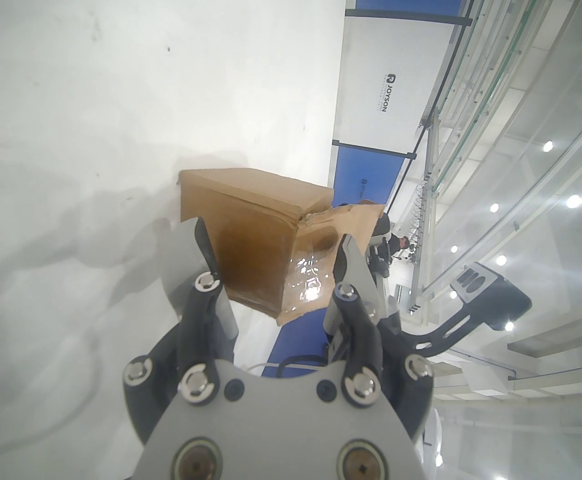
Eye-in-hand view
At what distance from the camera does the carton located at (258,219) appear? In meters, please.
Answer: 0.116 m
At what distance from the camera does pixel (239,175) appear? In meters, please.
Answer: 0.150 m
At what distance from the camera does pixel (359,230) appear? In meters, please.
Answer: 0.151 m
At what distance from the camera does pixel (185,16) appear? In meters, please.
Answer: 0.099 m
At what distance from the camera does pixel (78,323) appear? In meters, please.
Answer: 0.099 m
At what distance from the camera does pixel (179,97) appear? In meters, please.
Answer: 0.113 m
